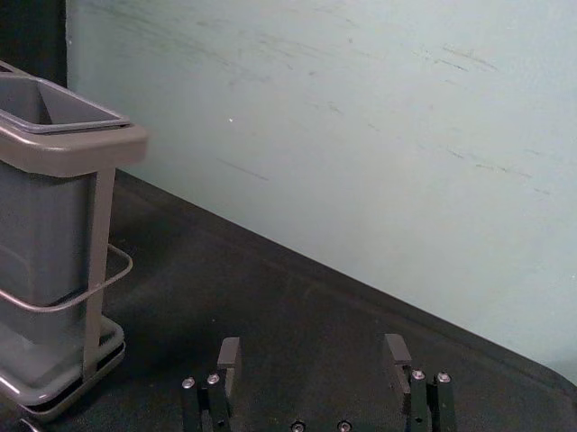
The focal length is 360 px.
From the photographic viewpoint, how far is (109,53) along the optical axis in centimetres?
74.7

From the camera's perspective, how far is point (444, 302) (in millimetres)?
714

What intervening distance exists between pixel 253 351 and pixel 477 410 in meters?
0.326

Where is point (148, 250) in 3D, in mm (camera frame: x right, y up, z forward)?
(-222, -54, 564)

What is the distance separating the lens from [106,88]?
0.779 meters

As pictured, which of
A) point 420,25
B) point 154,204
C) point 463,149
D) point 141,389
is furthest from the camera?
point 154,204

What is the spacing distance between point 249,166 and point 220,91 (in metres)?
0.158

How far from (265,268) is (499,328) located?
0.483 metres

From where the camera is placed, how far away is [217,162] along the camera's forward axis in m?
0.759

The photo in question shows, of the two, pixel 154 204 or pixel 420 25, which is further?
pixel 154 204

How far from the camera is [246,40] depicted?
651 millimetres

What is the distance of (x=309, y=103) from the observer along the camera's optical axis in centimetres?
65.7

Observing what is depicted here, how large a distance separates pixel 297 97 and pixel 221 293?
37.9 centimetres

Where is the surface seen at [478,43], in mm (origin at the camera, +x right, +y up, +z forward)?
(294, 268, 543)

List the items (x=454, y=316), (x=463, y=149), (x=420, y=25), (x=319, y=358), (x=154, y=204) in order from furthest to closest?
(x=454, y=316)
(x=154, y=204)
(x=463, y=149)
(x=420, y=25)
(x=319, y=358)

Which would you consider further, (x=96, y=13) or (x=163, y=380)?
(x=96, y=13)

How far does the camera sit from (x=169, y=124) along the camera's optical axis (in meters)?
0.763

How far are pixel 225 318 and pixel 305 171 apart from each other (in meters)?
0.331

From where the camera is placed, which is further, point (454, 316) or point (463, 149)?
point (454, 316)

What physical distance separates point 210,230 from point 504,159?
0.520 meters

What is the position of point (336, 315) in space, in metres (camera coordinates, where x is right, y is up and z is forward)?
(0.079, -0.160, 0.574)

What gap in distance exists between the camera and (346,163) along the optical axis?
0.674 metres

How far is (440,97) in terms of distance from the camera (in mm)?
586
